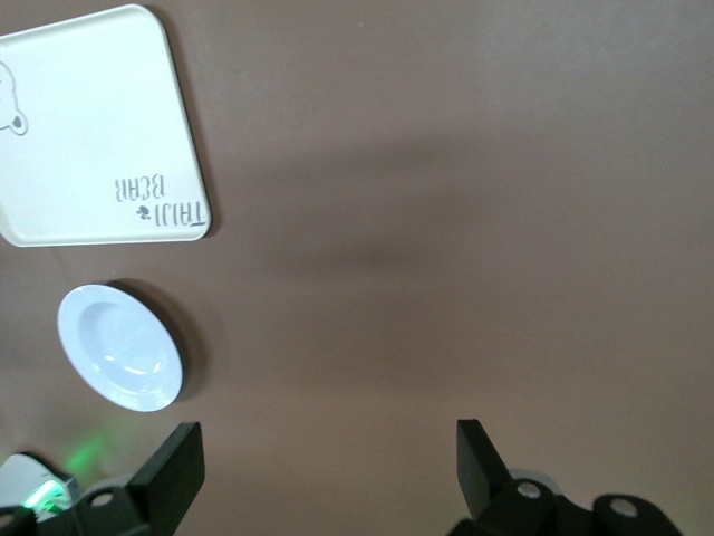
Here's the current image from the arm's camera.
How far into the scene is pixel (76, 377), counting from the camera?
75.9 cm
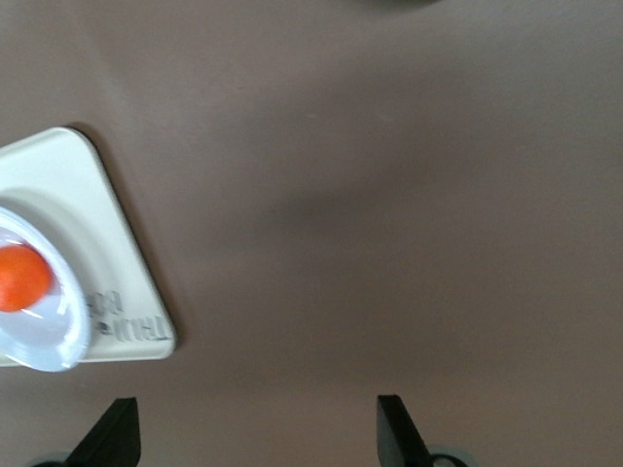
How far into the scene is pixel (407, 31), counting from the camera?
31.0 cm
